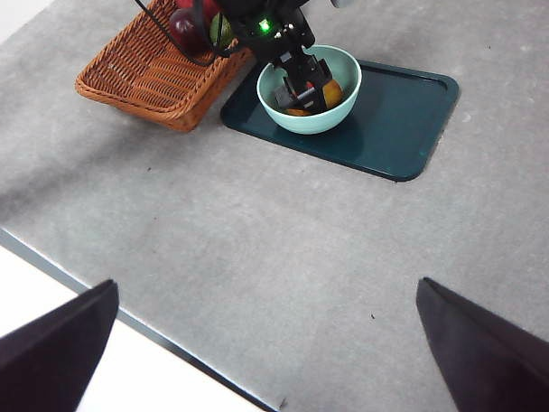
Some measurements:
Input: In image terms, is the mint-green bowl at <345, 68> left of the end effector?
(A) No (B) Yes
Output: (A) No
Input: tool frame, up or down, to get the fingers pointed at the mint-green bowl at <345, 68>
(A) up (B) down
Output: (A) up
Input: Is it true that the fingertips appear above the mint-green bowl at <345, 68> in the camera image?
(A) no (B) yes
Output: (A) no
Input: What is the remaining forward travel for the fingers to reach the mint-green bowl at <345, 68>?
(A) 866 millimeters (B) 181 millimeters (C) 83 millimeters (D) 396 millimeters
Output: (D) 396 millimeters
